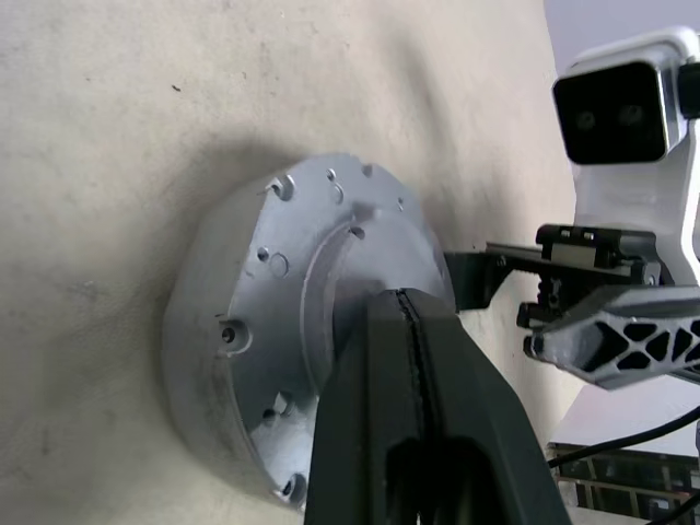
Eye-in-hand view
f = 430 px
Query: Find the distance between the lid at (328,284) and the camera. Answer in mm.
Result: 98 mm
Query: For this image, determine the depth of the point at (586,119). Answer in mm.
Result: 162 mm
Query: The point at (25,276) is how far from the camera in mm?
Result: 77 mm
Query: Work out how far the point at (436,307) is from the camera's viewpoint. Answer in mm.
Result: 86 mm
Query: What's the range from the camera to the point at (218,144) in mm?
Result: 115 mm
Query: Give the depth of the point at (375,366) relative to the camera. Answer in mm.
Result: 68 mm
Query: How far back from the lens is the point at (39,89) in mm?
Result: 82 mm
